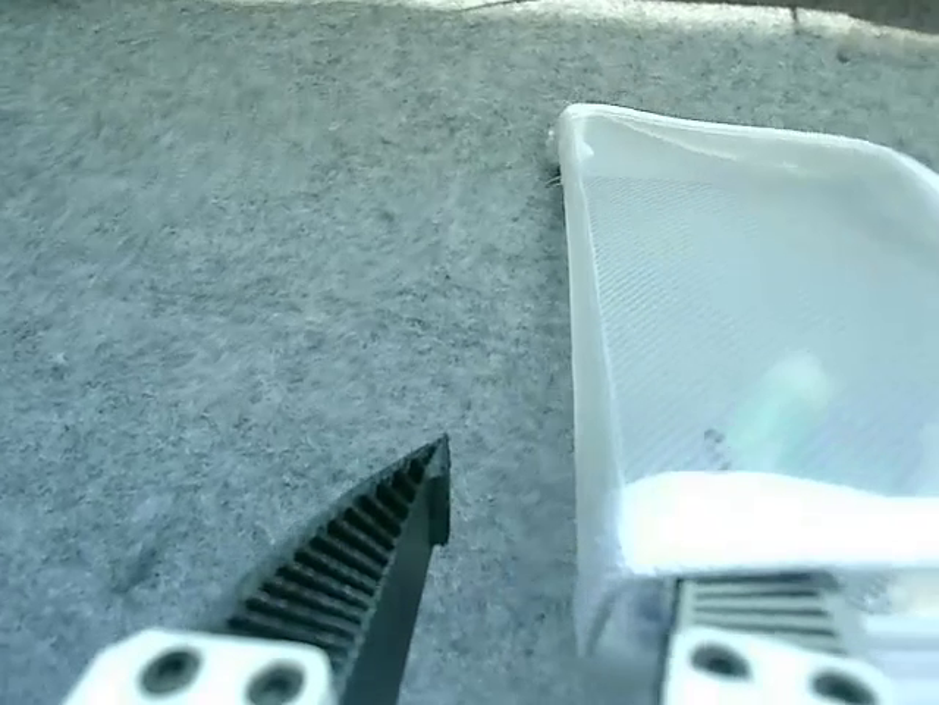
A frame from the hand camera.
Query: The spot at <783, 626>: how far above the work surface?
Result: 11.0 centimeters
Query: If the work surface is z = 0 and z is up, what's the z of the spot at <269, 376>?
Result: 0.0 centimeters
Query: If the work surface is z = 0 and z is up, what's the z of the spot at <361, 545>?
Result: 9.1 centimeters
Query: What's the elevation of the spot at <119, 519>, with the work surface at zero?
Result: 0.0 centimeters
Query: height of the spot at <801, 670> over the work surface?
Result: 11.9 centimeters
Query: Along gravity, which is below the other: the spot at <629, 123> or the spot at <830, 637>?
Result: The spot at <629, 123>
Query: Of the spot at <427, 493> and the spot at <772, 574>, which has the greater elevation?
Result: The spot at <772, 574>
